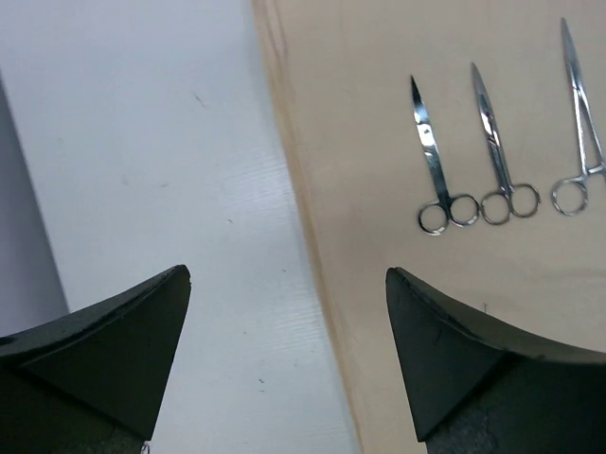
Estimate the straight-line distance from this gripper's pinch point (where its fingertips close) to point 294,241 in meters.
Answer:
0.198

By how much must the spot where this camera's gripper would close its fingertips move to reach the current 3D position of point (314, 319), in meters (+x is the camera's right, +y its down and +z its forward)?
(0.018, 0.066, 0.205)

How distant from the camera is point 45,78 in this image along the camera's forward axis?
1.178ft

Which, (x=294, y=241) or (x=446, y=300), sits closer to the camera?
(x=446, y=300)

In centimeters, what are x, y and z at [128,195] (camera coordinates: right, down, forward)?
(-16.9, -3.5, 36.3)

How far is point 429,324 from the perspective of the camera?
0.328 feet

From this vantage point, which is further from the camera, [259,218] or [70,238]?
[70,238]

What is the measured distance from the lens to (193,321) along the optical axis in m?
0.370

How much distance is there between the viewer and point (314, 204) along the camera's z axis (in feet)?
1.111

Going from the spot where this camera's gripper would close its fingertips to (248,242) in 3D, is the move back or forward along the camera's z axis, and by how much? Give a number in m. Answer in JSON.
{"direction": "forward", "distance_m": 0.204}

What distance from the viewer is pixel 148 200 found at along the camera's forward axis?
1.184 ft

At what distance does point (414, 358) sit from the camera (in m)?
0.113

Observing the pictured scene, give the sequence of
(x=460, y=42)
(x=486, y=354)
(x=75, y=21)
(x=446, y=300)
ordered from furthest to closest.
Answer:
(x=75, y=21) → (x=460, y=42) → (x=446, y=300) → (x=486, y=354)

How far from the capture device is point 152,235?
364mm

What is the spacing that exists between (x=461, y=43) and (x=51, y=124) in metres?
0.388

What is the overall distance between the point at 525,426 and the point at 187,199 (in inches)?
13.17

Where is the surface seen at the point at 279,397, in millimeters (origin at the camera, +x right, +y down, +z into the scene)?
(-21, 165, 368)

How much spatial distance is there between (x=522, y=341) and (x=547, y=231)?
0.968 ft

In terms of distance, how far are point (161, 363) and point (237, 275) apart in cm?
24.0

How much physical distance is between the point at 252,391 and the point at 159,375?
0.277 metres

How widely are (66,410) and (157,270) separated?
311mm

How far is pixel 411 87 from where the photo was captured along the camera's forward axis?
316 millimetres

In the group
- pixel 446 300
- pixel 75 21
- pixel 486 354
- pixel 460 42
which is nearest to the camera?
pixel 486 354

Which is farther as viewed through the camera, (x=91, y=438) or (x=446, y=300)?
(x=446, y=300)

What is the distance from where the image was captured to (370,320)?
1.131ft

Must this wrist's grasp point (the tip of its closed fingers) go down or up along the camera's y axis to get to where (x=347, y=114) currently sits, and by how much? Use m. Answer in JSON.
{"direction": "up", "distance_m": 0.119}

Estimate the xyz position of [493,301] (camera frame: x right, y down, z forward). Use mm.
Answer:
(172, 62, 329)
